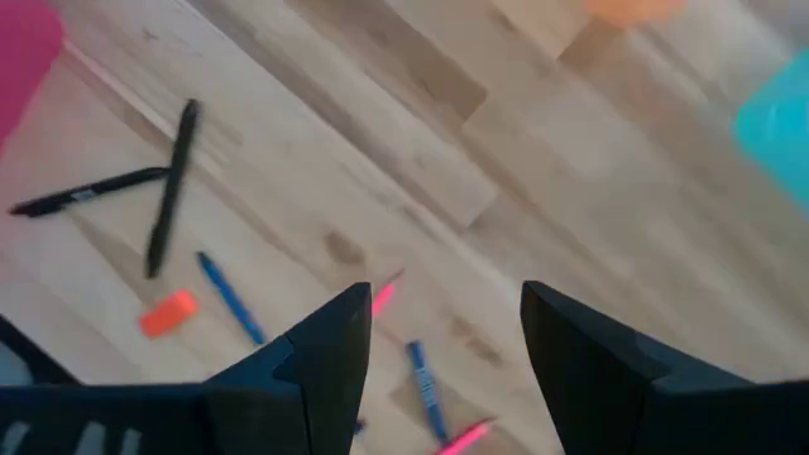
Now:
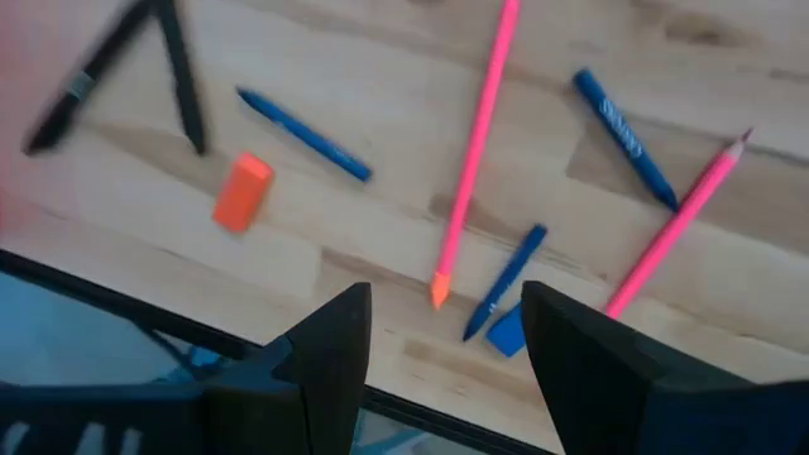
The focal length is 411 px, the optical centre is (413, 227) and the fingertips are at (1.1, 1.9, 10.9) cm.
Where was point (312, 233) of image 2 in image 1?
[208, 359]
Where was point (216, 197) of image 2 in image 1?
[148, 307]
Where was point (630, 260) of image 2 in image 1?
out of view
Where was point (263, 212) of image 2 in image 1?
[177, 332]
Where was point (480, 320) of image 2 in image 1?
out of view
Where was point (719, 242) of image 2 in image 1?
out of view
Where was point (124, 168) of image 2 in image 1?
[85, 255]
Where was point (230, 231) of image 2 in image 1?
[146, 334]
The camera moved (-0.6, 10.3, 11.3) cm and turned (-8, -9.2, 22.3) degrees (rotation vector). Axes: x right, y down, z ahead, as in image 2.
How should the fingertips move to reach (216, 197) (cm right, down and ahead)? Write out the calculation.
Match in image 1: (148, 307)
Lens distortion: small
Without the rotation = (148, 307) rotated by (8, 9.2, -22.3) degrees = (271, 318)
Disparity in y = 318 − 197 = 121 px
Pixels from centre = 318 − 227 = 91 px
Depth = (focal length × move down − pixels from centre × move ahead) ÷ disparity = (411 × 10.3 − 91 × 11.3) ÷ 121 = (4233.3 − 1028.3) ÷ 121 = 3205 ÷ 121 = 26.5 cm
Right of the camera = (x − centre x) × depth ÷ focal length = (216 − 413) × 26.5 ÷ 411 = -12.7 cm
Down from the camera = (y − centre y) × depth ÷ focal length = (197 − 227) × 26.5 ÷ 411 = -1.9 cm
From the fingertips = (right, down, depth) − fingertips = (-12.7, -1.9, 26.5) − (1.1, 1.9, 10.9) = (-13.8, -3.8, 15.6) cm
Between the fingers? no
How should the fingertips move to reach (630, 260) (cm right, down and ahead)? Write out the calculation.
Match in image 1: out of view, so can't triangulate
Depth ≈ 22.5 cm
Right of the camera = (x − centre x) × depth ÷ focal length = (630 − 413) × 22.5 ÷ 411 = 11.9 cm
Down from the camera = (y − centre y) × depth ÷ focal length = (260 − 227) × 22.5 ÷ 411 = 1.8 cm
From the fingertips = (right, down, depth) − fingertips = (11.9, 1.8, 22.5) − (1.1, 1.9, 10.9) = (10.8, -0.1, 11.6) cm
Between the fingers? no
